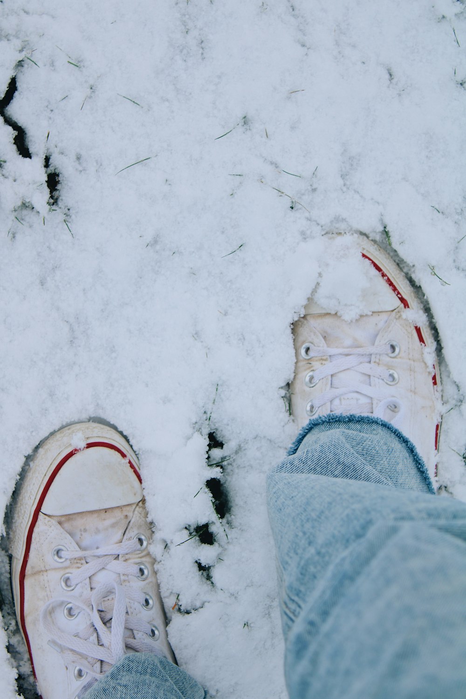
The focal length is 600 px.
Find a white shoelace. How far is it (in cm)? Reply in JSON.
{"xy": [102, 613], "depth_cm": 43.5}
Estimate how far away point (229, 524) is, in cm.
45.3
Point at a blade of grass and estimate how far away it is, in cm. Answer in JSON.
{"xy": [288, 195], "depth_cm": 44.8}
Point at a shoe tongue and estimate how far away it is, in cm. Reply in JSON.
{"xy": [348, 340], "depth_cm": 44.8}
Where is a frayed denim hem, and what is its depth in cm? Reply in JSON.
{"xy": [363, 421], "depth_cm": 39.3}
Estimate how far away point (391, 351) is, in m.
0.445
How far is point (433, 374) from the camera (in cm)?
45.3
